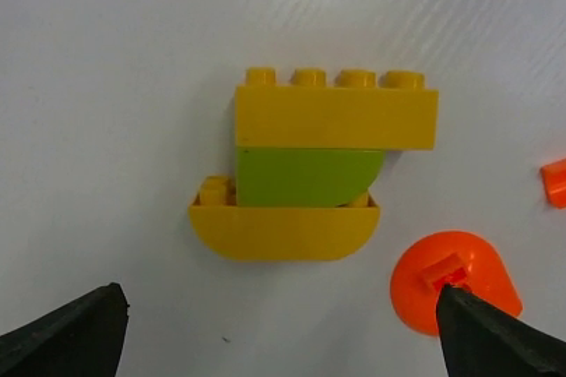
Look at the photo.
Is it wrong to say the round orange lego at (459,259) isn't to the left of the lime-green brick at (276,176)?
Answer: no
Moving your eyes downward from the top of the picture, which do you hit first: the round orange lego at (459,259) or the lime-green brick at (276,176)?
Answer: the lime-green brick
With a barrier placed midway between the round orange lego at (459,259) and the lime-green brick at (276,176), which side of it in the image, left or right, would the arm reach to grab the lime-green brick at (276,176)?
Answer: left
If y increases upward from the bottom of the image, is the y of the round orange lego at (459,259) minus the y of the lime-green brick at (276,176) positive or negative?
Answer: negative
